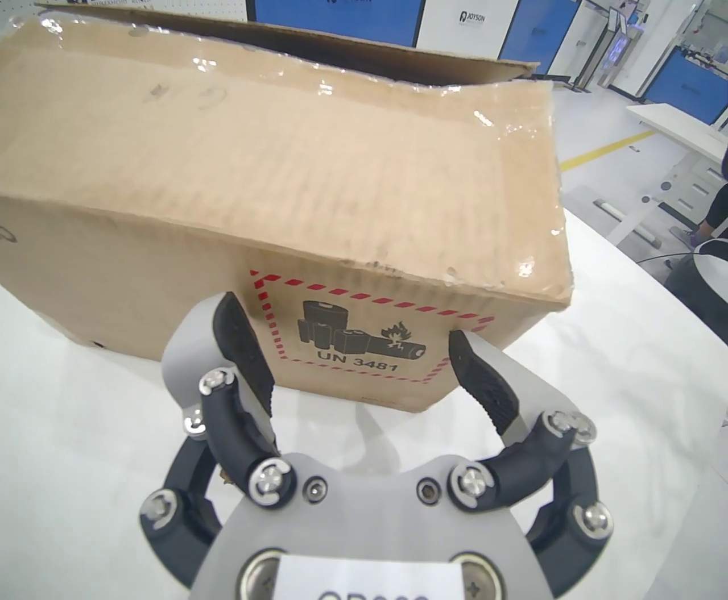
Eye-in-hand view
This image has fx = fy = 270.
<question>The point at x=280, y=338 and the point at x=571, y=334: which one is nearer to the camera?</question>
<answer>The point at x=280, y=338.</answer>
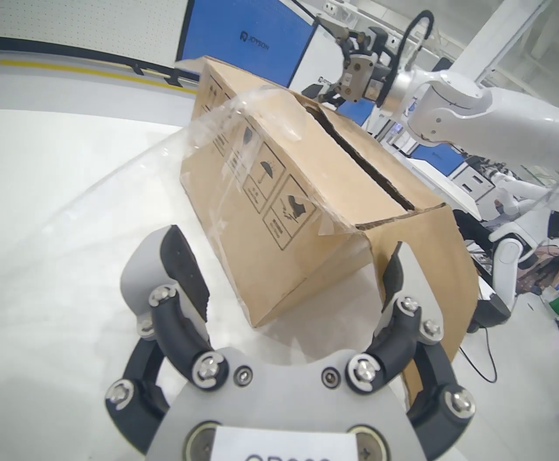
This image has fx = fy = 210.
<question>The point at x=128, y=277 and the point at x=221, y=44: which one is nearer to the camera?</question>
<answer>The point at x=128, y=277.</answer>
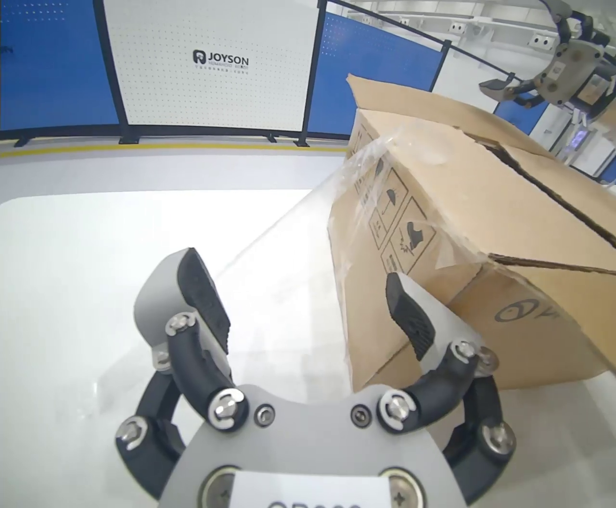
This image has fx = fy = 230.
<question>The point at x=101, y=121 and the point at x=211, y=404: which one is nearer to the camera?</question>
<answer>The point at x=211, y=404.</answer>
